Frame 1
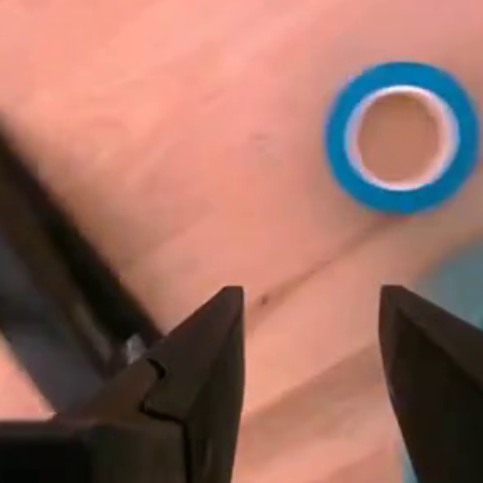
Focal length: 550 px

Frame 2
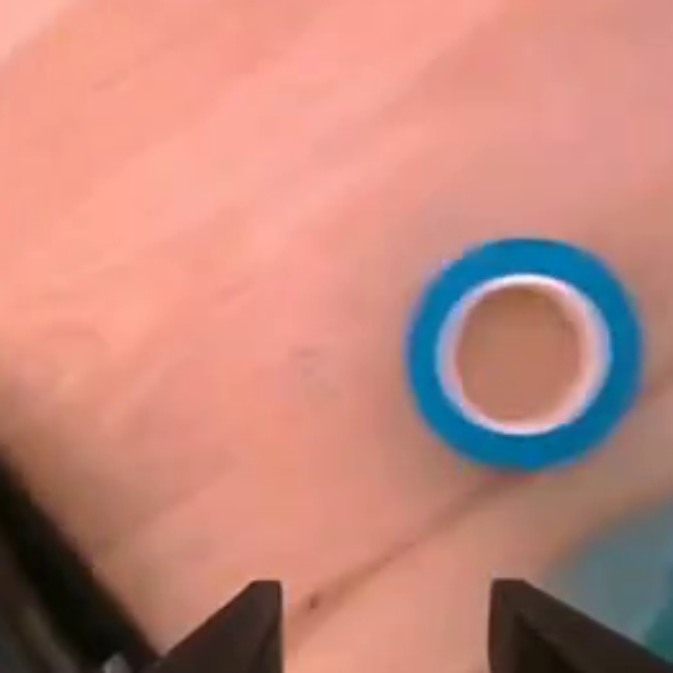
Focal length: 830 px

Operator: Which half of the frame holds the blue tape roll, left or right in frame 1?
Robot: Right.
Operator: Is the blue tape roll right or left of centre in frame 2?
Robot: Right.
